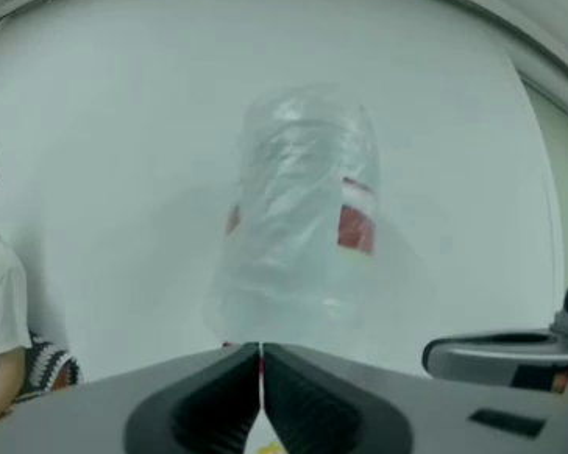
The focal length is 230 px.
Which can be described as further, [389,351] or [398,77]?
[398,77]

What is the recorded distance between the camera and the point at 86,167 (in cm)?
60.3

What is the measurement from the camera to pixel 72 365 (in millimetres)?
455

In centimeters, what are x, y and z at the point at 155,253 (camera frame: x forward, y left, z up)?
(55.6, 33.3, -6.9)

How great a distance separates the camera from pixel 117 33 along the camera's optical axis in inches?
30.26

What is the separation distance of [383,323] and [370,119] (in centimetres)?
59.9

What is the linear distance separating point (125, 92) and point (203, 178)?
506 mm

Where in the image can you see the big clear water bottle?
(303, 212)

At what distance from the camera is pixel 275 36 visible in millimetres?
771

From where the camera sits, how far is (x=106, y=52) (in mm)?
736

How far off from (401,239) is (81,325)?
915mm

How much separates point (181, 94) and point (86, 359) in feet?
2.855

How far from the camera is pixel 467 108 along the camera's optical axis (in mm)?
752

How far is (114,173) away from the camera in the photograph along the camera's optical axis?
1.977 ft

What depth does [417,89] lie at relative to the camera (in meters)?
0.746

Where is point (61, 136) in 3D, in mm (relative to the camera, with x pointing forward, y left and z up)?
(626, 816, 343)

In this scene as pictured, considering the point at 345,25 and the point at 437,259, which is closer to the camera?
the point at 437,259
